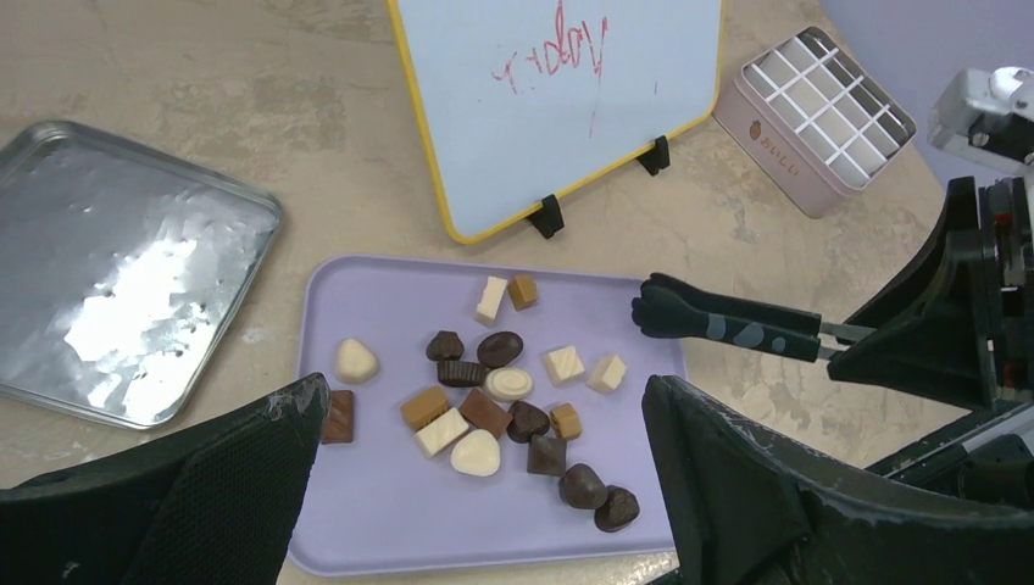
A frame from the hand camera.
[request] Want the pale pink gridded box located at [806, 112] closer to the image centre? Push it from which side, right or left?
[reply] right
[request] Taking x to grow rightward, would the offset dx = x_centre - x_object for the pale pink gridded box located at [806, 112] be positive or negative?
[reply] negative
